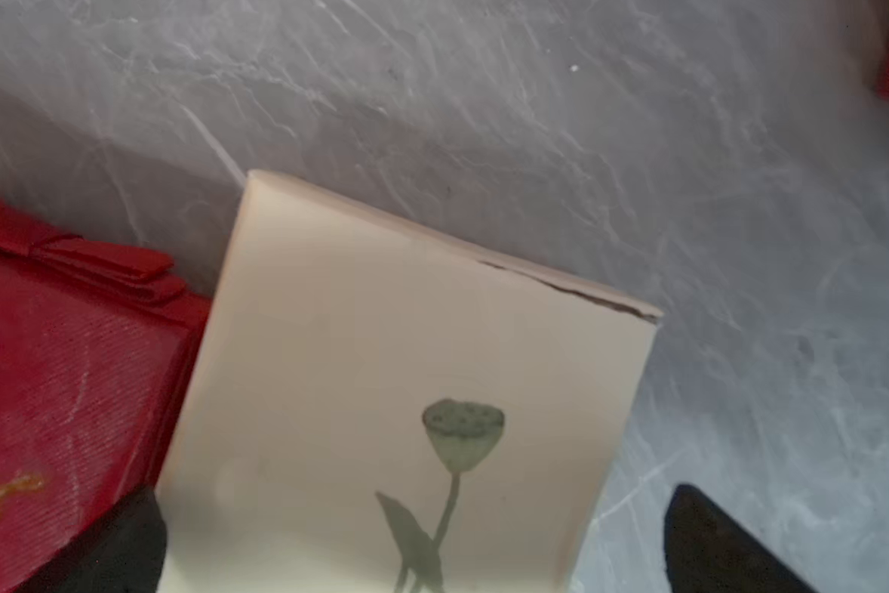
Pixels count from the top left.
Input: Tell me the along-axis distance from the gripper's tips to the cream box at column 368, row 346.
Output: 1.7 cm
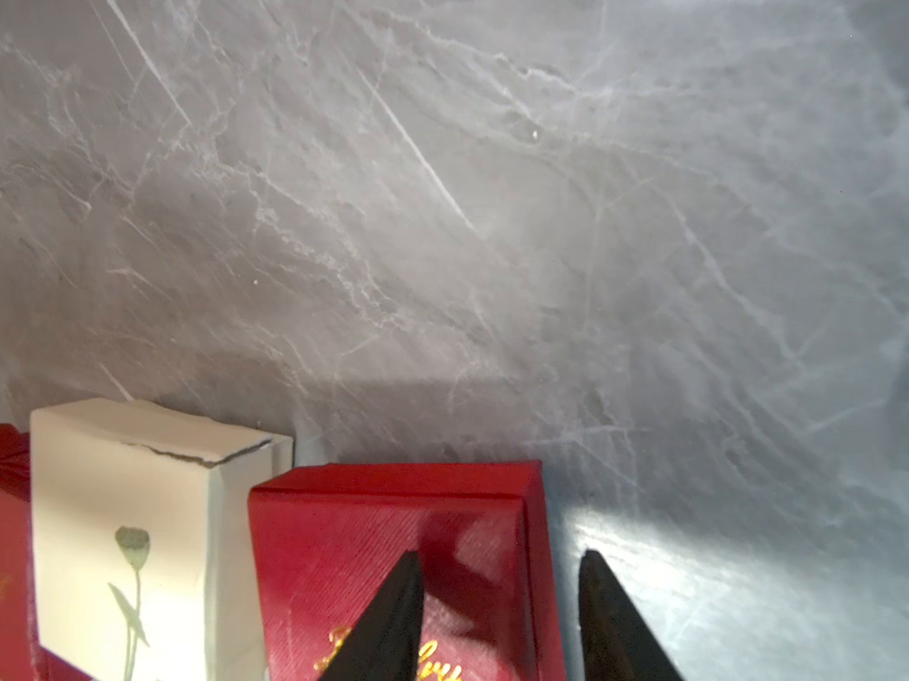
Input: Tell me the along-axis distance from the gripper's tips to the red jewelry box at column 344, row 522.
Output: 1.1 cm
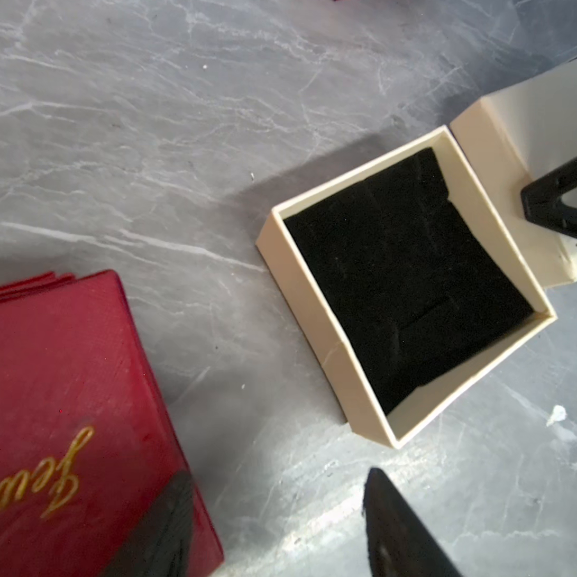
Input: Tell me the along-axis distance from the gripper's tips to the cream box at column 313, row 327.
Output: 5.1 cm
